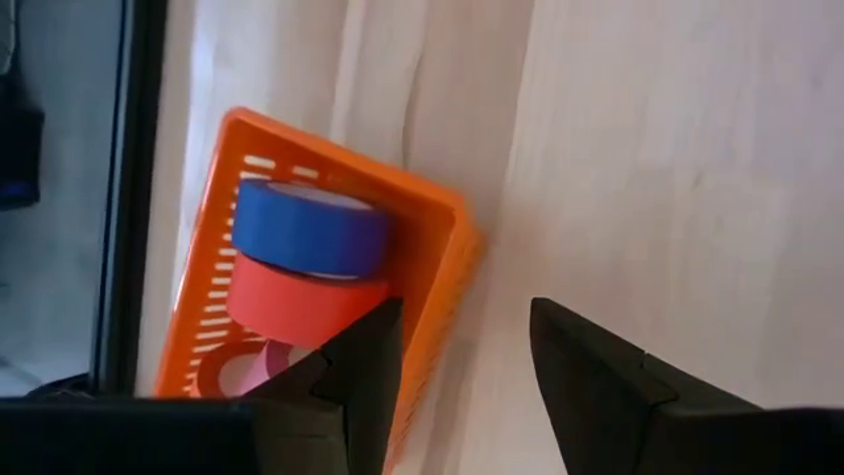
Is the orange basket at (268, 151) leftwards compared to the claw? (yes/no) yes
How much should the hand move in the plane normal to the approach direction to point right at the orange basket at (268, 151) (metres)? It's 0.07 metres to the left and 0.03 metres up in the gripper's frame.
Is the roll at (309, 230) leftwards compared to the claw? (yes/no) yes
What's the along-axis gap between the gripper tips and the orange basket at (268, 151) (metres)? 0.07 metres.
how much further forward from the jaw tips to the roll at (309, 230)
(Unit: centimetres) 4 centimetres more.
